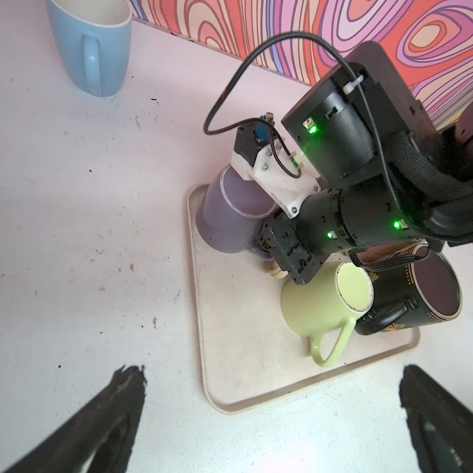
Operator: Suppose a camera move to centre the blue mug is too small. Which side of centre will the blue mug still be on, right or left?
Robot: Left
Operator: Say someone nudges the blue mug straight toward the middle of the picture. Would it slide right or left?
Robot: Right
